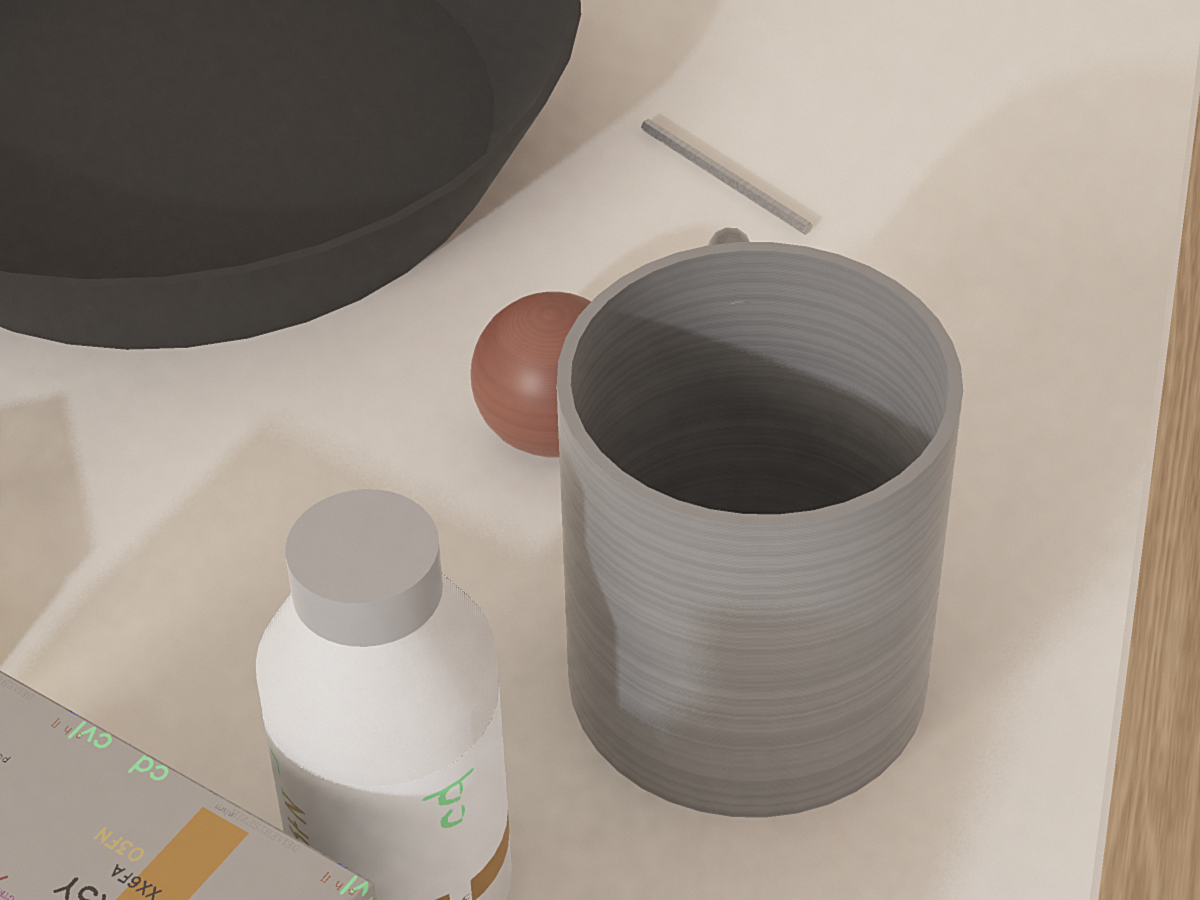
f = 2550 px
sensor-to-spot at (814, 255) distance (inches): 22.6
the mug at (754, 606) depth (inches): 21.1
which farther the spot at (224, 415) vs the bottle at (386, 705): spot at (224, 415)
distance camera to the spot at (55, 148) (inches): 29.7
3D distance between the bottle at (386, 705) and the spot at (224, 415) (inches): 7.8
